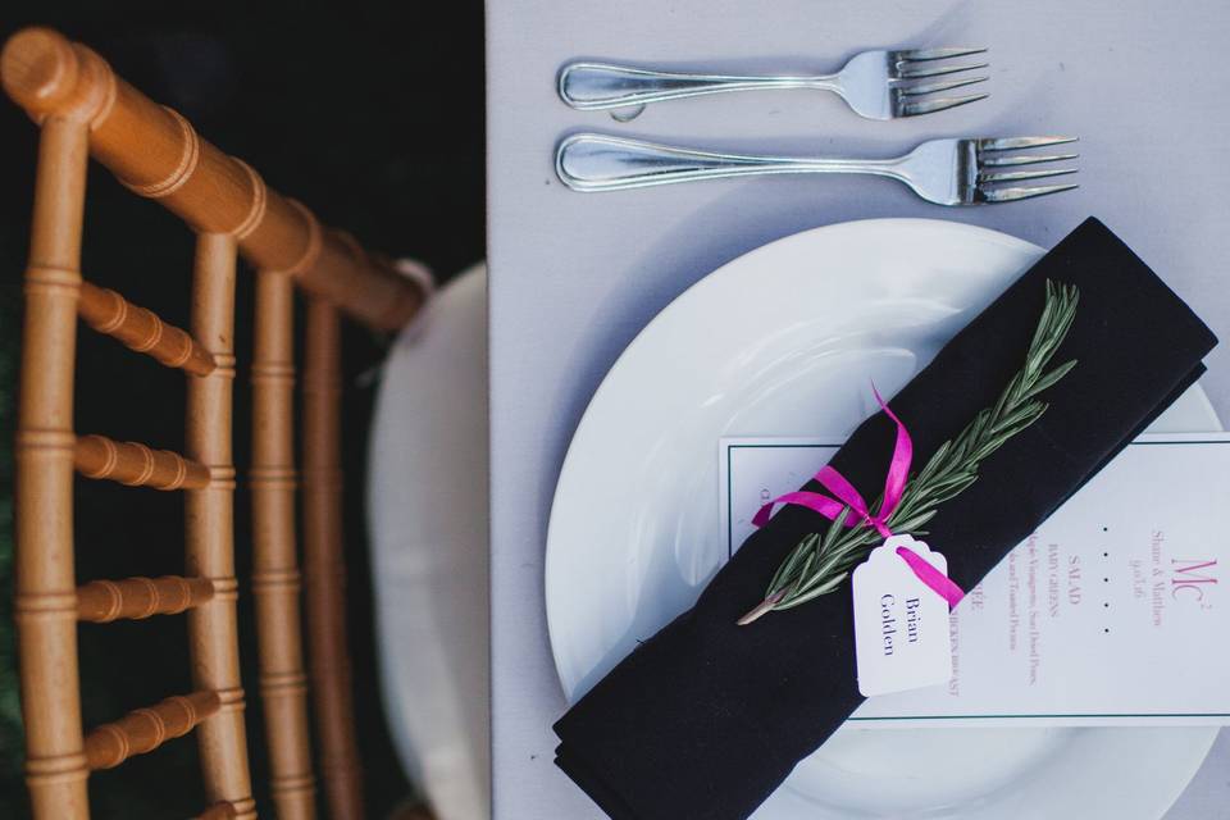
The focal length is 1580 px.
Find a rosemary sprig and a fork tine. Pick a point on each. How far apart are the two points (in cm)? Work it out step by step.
Rosemary sprig: at (937, 474), depth: about 57.5 cm
Fork tine: at (1023, 192), depth: about 61.1 cm
Difference in the image plane: about 11.5 cm
Depth difference = 61.1 - 57.5 = 3.6 cm
Total distance = sqrt(difference in the image plane^2 + depth difference^2) = sqrt(11.5^2 + 3.6^2) = 12.1 cm
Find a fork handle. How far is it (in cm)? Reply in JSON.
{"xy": [683, 164], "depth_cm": 61.9}
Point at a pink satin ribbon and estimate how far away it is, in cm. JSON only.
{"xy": [862, 511], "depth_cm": 57.9}
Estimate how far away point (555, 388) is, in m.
0.621
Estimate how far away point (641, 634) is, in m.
0.603
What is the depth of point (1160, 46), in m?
0.623
